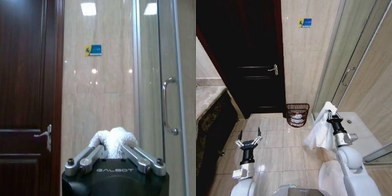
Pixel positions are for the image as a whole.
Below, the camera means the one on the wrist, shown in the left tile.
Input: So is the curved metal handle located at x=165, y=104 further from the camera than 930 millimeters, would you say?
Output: no
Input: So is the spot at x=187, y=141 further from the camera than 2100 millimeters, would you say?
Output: no
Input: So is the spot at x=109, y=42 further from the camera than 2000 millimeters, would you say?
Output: no
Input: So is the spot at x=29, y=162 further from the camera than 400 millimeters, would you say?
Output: yes
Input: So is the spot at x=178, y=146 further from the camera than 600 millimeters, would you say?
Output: no
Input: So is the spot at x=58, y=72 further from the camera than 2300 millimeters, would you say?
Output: no
